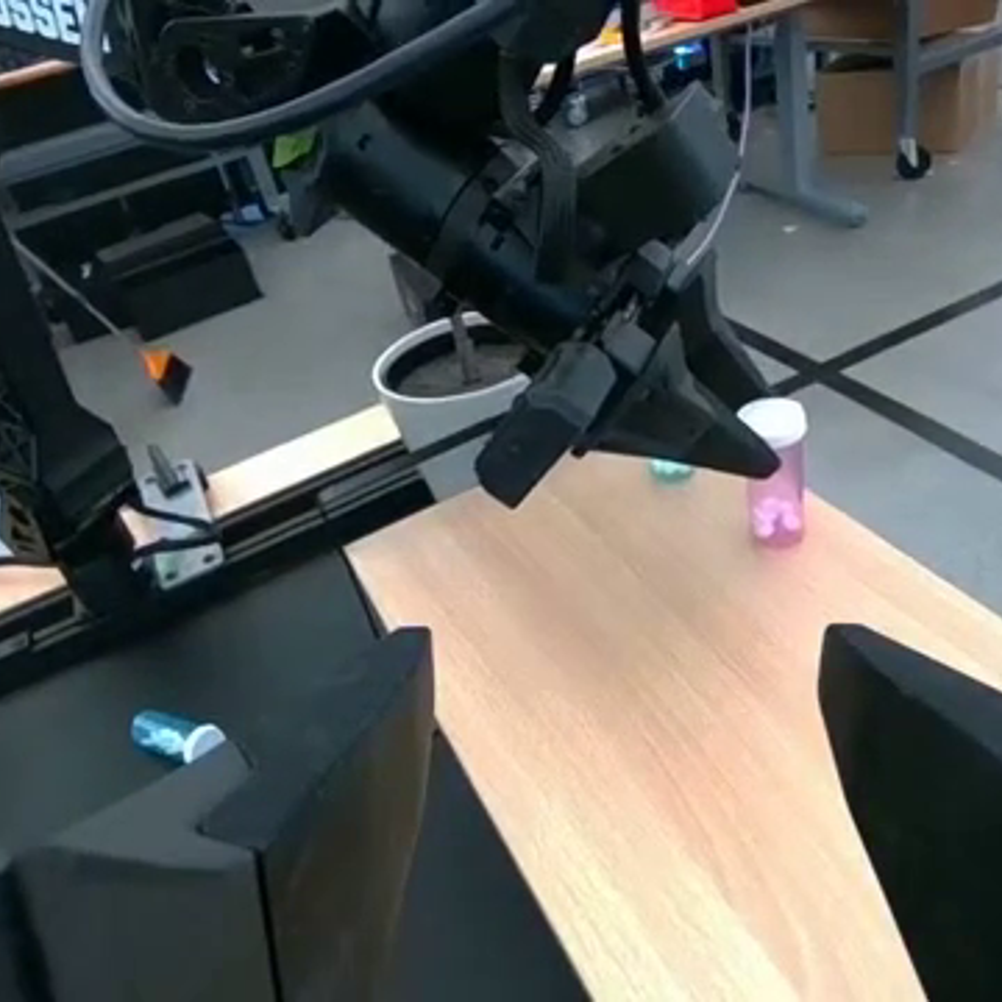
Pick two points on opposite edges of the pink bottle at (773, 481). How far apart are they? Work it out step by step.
Real span ~ 6.3 cm
Opposite edges: (773, 399), (773, 544)
Apparent span = 544 - 399 = 145 px
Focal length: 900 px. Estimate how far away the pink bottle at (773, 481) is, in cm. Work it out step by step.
Distance from the camera = focal length * real span / apparent span = 900 * 6.3 / 145 = 39.1 cm
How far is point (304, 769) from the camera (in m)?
0.07
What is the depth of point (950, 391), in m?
2.21
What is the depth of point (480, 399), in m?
0.57
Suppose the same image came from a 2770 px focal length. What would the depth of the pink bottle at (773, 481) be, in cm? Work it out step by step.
Distance from the camera = focal length * real span / apparent span = 2770 * 6.3 / 145 = 120.4 cm
